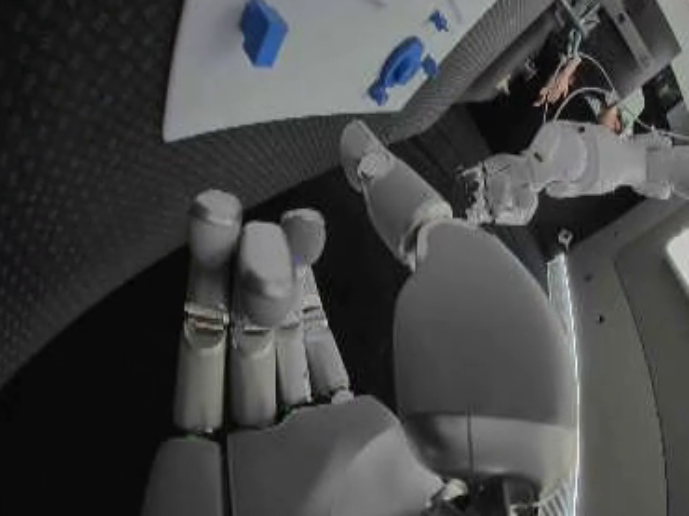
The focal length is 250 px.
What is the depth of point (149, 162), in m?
0.131
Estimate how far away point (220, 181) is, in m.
0.217
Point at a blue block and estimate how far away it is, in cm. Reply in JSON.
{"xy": [263, 30], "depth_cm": 9.5}
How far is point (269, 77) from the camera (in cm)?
15.6
